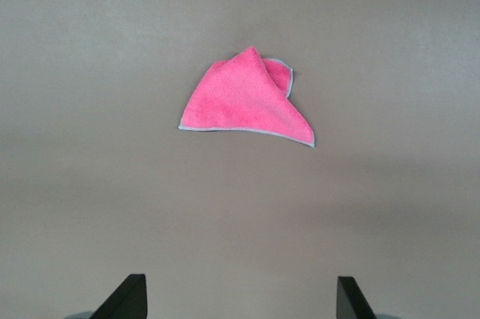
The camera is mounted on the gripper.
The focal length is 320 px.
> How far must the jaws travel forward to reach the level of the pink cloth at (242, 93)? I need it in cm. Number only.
36.1
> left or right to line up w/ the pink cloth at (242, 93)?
left
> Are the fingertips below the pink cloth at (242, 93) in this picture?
yes
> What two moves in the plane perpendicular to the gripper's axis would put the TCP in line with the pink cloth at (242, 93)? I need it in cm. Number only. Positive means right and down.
[-2.3, -13.2]
